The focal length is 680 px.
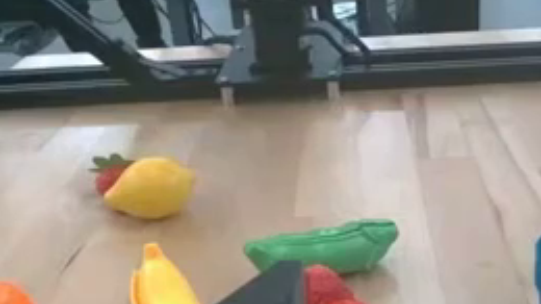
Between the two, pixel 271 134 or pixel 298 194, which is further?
pixel 271 134

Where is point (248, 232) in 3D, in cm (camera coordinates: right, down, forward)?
(-1.4, 5.7, 48.1)

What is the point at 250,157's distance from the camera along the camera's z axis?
0.593 meters

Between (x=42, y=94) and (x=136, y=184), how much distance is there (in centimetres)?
30.7

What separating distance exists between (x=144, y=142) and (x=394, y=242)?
29.1cm

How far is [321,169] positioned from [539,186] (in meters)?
0.174

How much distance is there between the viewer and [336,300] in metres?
0.365

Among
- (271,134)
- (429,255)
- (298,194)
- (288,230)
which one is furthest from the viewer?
(271,134)

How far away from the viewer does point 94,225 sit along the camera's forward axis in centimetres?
51.3

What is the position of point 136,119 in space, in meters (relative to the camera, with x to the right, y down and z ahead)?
(-0.128, -0.030, 0.700)

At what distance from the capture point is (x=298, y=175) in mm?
550

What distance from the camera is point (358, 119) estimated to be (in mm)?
639

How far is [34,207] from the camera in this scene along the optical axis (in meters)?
0.553

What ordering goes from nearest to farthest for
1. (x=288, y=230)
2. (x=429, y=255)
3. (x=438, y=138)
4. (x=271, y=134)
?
(x=429, y=255)
(x=288, y=230)
(x=438, y=138)
(x=271, y=134)

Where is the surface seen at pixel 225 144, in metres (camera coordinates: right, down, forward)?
(-0.037, -0.006, 0.623)

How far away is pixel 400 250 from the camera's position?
0.435m

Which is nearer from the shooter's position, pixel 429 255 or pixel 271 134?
pixel 429 255

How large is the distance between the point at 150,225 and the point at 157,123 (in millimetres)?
202

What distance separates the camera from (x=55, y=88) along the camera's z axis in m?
0.751

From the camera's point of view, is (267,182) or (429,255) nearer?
(429,255)

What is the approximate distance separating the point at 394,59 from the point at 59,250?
40.9cm

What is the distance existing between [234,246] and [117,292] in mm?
80

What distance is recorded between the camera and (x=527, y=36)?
77.7 cm
